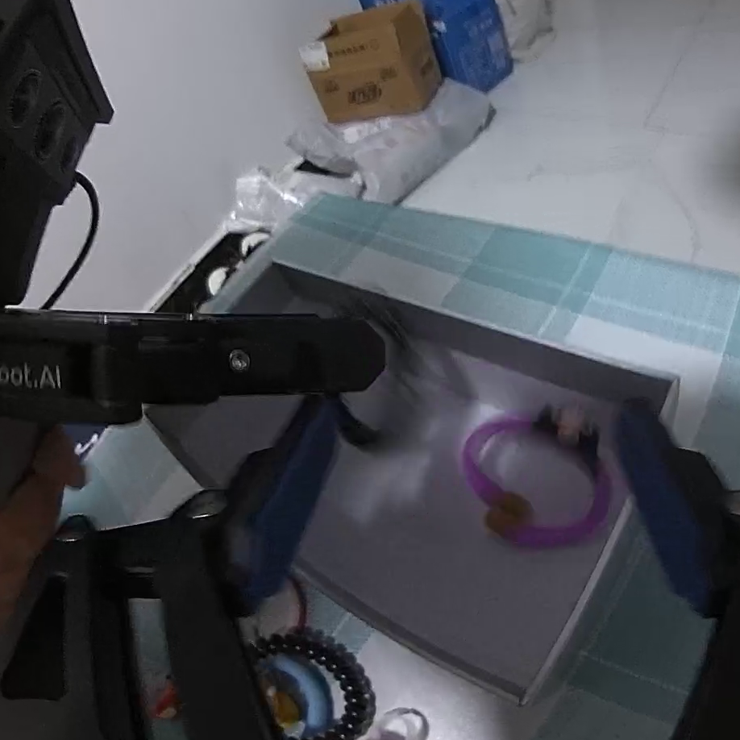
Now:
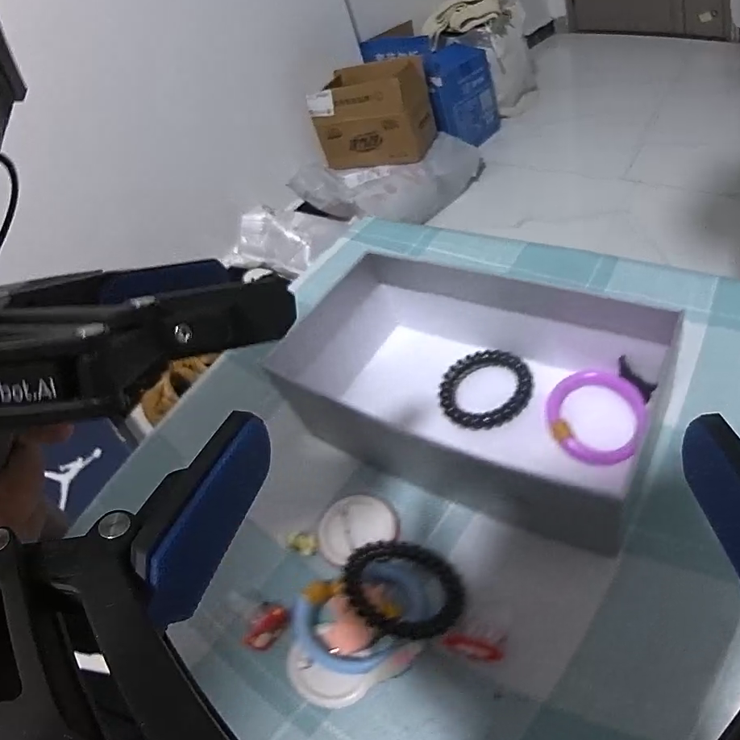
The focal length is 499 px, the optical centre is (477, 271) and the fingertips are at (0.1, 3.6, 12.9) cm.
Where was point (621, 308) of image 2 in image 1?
[594, 366]
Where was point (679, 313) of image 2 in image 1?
[674, 375]
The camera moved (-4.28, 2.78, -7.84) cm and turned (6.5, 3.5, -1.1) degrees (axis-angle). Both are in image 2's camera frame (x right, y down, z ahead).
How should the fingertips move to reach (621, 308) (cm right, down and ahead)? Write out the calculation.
Match in image 1: (594, 366)
Lens distortion: small
With the camera's turn undone = (594, 366) rotated by (-6.5, -3.5, 1.1) degrees = (563, 427)
Parallax in y = 427 - 308 = 119 px
Pixels from centre = 427 - 271 = 156 px
Depth = (focal length · move down - pixels from centre · move ahead) / parallax = (499 · 2.78 - 156 · (-7.84)) / 119 = (1387.22 - (-1223.04)) / 119 = 2610.26 / 119 = 21.9 cm
Right of the camera ≈ 6.5 cm
Down from the camera ≈ 1.7 cm
From the fingertips = (right, down, depth) - fingertips = (6.5, 1.7, 21.9) - (0.1, 3.6, 12.9) = (6.4, -1.9, 9.0) cm
Would closing now pinch that exact spot? no
